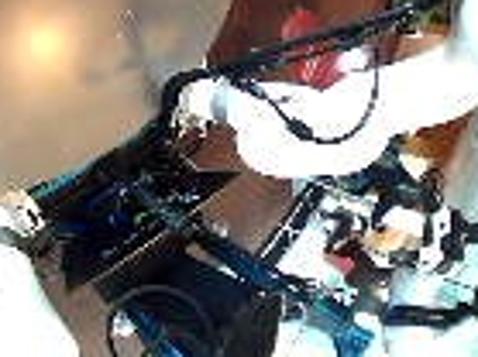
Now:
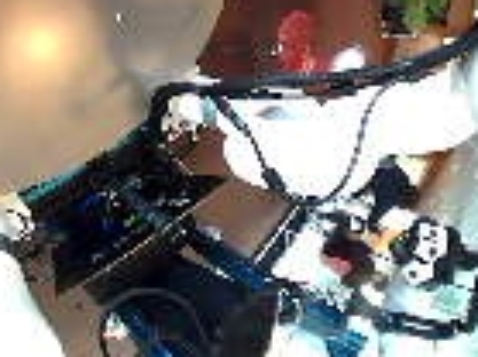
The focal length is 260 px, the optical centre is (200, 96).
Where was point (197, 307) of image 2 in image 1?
[204, 304]
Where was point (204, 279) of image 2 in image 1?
[210, 277]
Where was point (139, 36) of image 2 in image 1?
[149, 31]
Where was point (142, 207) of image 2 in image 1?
[152, 204]
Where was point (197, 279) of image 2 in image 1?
[203, 277]
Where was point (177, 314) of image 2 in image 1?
[183, 311]
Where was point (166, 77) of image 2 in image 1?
[177, 69]
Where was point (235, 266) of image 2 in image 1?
[241, 262]
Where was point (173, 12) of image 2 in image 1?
[182, 8]
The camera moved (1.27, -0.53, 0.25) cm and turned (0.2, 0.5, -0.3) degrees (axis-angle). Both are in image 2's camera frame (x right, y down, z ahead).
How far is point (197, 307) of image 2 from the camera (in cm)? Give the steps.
In image 1: (204, 304)
Lens distortion: too large to triangulate
Depth by eye ≈ 59.0 cm
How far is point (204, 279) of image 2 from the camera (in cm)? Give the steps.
In image 1: (210, 277)
Lens distortion: too large to triangulate
Depth by eye ≈ 68.1 cm
